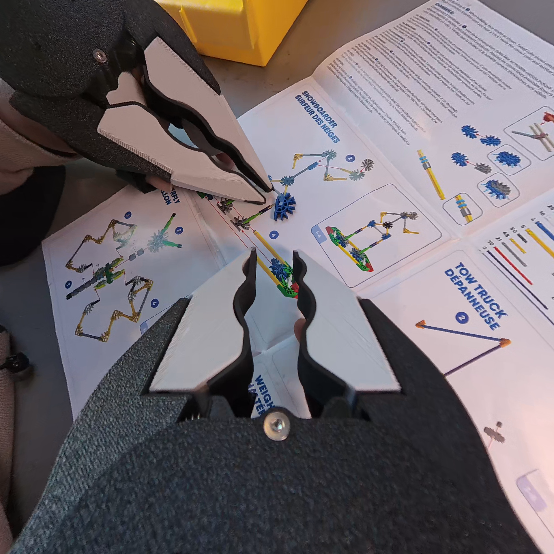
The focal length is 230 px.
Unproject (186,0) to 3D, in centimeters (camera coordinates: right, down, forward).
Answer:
(-7.2, -21.8, 18.3)

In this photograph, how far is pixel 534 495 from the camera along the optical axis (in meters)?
0.110

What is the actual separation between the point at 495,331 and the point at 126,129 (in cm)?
23.4

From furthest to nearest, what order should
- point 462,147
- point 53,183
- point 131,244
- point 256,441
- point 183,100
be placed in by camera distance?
point 53,183 > point 131,244 > point 462,147 > point 183,100 > point 256,441

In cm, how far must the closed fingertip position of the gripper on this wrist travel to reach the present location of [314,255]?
2.8

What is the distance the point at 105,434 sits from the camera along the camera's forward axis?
0.054 metres

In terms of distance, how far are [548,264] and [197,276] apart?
220 millimetres

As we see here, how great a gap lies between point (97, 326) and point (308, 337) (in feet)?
0.599

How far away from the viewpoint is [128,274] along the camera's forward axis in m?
0.189

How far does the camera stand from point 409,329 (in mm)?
139

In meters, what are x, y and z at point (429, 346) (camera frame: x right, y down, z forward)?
(0.088, 0.040, 0.134)

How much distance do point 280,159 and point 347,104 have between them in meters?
0.070

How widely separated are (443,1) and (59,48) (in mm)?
288

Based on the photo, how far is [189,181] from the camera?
147mm

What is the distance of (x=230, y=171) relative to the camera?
0.153 meters

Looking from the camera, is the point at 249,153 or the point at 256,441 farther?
the point at 249,153

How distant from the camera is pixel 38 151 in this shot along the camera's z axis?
17.1 centimetres

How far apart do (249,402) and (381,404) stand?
4.19 inches

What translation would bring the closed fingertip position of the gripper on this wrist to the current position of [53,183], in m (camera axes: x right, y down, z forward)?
(-0.217, -0.076, 0.073)

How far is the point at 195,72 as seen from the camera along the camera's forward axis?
0.457 ft

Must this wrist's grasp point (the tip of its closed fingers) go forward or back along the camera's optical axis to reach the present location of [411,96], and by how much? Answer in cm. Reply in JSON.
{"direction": "forward", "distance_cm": 2.6}

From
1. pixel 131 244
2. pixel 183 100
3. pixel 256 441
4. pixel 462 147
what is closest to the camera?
pixel 256 441

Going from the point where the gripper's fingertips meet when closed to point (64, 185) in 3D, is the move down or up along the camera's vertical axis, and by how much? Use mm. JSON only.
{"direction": "up", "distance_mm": 76}

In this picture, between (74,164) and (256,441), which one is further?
(74,164)

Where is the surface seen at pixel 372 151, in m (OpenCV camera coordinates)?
(0.071, -0.094, 0.174)

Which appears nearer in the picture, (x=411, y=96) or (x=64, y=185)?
(x=411, y=96)

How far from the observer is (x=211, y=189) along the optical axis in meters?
0.155
